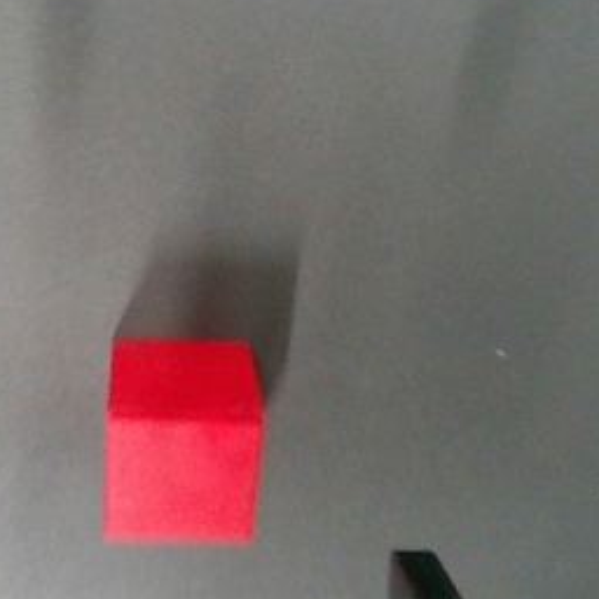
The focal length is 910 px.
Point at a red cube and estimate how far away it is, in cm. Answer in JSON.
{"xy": [183, 401], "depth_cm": 20.7}
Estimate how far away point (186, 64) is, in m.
0.206
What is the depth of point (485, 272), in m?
0.228
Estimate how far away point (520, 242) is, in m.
0.225
